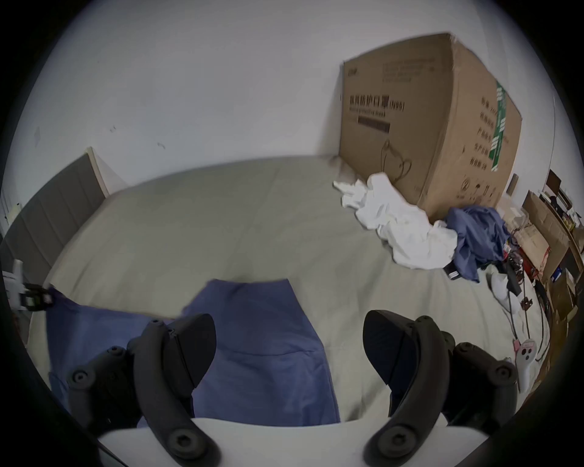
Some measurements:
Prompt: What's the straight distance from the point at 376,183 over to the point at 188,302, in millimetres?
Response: Straight line: 484 mm.

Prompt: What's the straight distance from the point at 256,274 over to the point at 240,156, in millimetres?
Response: Straight line: 706 mm.

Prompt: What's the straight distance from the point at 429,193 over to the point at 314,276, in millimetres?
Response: Straight line: 314 mm.

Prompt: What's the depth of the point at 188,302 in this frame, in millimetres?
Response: Around 230 mm.

